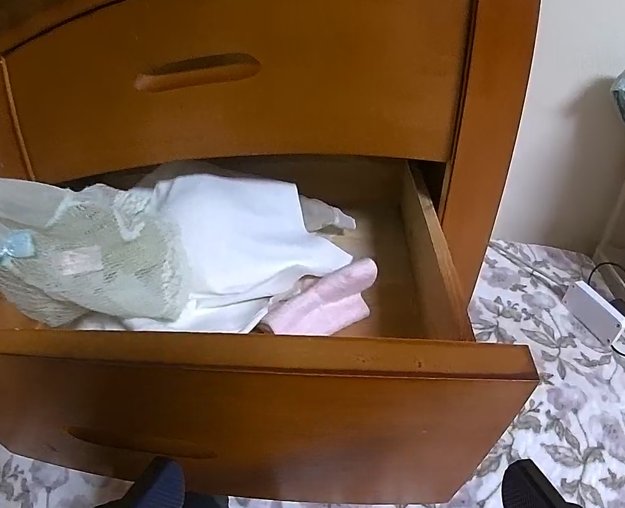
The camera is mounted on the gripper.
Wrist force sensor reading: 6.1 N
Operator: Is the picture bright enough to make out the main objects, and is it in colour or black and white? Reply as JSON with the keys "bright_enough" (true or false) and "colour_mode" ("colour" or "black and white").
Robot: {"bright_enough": true, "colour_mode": "colour"}
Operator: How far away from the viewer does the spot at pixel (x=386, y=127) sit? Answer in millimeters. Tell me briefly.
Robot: Estimated at 272 millimeters.
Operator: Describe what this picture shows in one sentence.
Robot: An open drawer in a brown wooden chest holds a few pale fabric items, and the chest stands on a floral-patterned surface beside a pale wall.
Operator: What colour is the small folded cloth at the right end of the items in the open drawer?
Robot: Light pink
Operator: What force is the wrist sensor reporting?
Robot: The wrist sensor is reporting a force of 6.1 N.
